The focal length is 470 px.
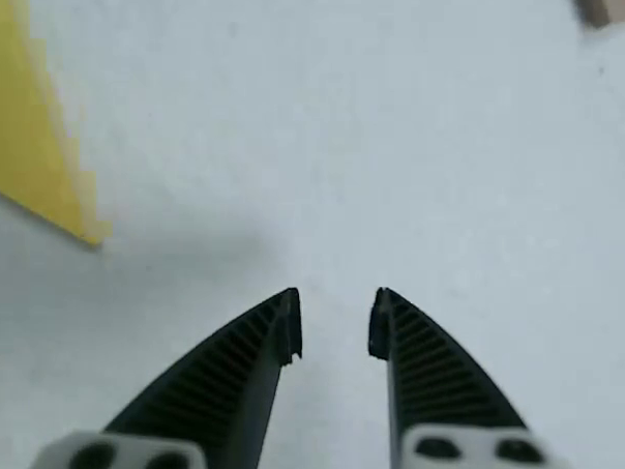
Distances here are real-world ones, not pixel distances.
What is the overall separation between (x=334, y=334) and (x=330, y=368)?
1.3 cm

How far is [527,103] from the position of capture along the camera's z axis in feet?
0.57

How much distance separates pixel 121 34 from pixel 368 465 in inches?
7.27

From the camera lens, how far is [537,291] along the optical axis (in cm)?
18.6

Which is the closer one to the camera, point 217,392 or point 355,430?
point 217,392

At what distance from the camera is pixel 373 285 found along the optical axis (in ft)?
0.58

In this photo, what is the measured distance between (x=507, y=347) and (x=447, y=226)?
0.187 feet

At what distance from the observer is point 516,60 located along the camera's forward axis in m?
0.17

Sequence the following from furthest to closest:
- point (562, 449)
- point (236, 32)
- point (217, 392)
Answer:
point (562, 449) → point (236, 32) → point (217, 392)

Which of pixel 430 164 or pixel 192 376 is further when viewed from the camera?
pixel 430 164

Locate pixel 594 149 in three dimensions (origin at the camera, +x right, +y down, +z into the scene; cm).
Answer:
(10.9, -3.3, 17.9)

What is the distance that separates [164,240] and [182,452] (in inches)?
4.26

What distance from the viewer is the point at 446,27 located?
0.17 metres

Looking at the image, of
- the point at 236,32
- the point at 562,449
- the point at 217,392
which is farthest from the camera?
the point at 562,449

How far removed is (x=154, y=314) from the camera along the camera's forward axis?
172 millimetres

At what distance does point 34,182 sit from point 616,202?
0.22m

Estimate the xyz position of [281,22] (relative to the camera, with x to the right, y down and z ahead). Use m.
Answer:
(-0.011, -0.073, 0.163)

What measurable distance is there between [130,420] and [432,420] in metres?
0.05

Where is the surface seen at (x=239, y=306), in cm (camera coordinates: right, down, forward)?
(-2.7, 2.7, 17.5)

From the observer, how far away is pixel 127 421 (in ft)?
0.26

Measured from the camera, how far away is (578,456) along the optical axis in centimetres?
20.0

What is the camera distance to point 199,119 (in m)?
0.16
